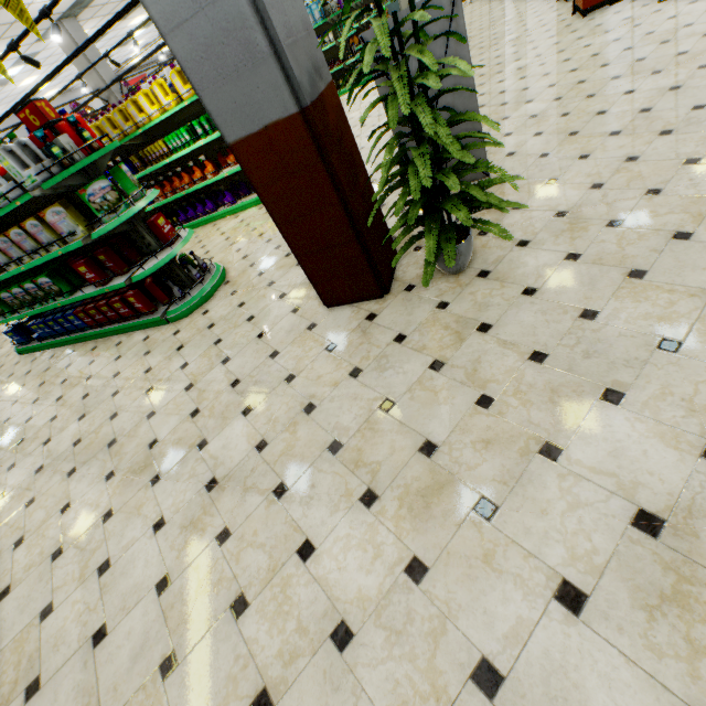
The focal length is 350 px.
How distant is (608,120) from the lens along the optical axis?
3.72 meters

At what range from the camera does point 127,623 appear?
6.84 feet

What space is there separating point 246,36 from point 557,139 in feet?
11.4

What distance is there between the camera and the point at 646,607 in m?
1.29

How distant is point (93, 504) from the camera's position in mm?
2938

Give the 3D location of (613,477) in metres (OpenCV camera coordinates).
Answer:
(1.18, 0.56, 1.60)

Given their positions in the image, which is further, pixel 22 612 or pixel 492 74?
pixel 492 74

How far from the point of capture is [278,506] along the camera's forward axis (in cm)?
220

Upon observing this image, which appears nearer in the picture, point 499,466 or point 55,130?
point 499,466

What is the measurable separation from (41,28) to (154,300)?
1162 centimetres

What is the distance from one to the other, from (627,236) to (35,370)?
799 centimetres

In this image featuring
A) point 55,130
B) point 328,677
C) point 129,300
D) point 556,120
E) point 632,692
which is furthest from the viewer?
point 129,300

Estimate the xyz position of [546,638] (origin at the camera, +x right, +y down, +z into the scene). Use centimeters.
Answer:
(73, 108, 134)

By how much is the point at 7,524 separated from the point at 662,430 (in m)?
5.04

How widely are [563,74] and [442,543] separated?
6573 mm

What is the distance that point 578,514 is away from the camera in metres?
1.56

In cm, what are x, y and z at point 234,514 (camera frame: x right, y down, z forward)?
(-77, 105, 230)

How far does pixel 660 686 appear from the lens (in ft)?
3.80

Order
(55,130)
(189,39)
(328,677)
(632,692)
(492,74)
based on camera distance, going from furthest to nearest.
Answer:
(492,74) > (55,130) > (189,39) > (328,677) > (632,692)

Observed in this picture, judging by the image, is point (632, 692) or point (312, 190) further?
point (312, 190)

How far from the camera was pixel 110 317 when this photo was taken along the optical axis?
204 inches

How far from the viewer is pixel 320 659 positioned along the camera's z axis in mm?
1585

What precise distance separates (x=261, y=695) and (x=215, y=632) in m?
0.41
